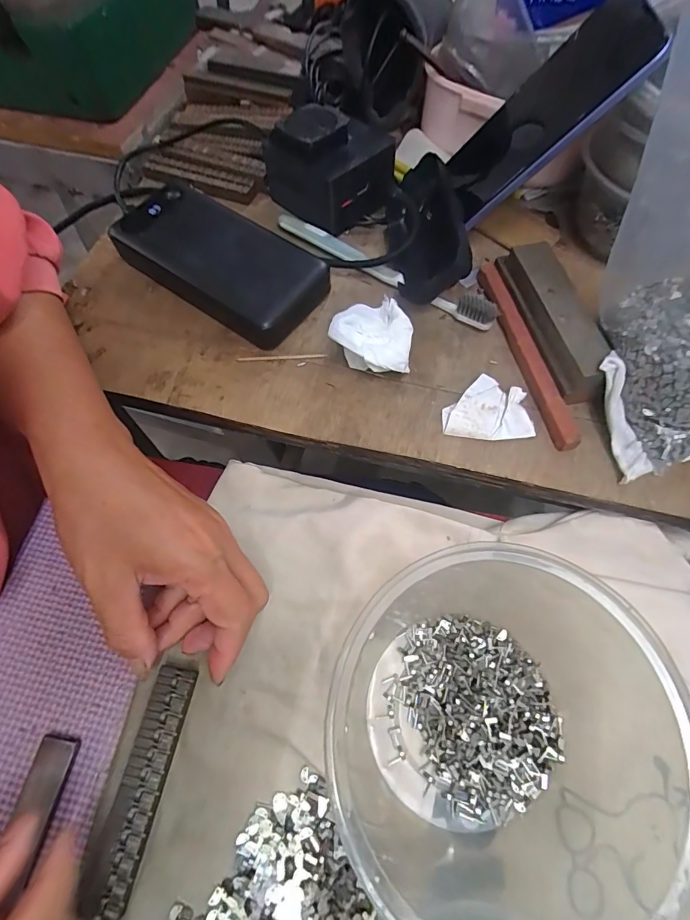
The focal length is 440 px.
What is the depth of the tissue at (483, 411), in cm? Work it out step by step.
Edge pixels: (441, 425), (534, 425)
Actual size ~ 5.7 cm
Apparent size = 534 - 441 = 93 px
Distance from the camera = focal length * actual size / apparent size = 440 * 5.7 / 93 = 27.0 cm
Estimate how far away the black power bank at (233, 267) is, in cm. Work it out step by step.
Edge pixels: (133, 206), (306, 317)
Actual size ~ 14.8 cm
Apparent size = sqrt((306 - 133)**2 + (317 - 206)**2) = 206 px
Distance from the camera = focal length * actual size / apparent size = 440 * 14.8 / 206 = 31.6 cm
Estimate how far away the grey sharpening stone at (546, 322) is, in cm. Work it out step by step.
Edge pixels: (517, 246), (593, 396)
Actual size ~ 10.8 cm
Apparent size = sqrt((593 - 517)**2 + (396 - 246)**2) = 168 px
Distance from the camera = focal length * actual size / apparent size = 440 * 10.8 / 168 = 28.3 cm
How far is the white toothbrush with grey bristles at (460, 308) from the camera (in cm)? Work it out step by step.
Edge pixels: (278, 225), (495, 318)
Actual size ~ 17.2 cm
Apparent size = sqrt((495 - 278)**2 + (318 - 225)**2) = 236 px
Distance from the camera = focal length * actual size / apparent size = 440 * 17.2 / 236 = 32.1 cm
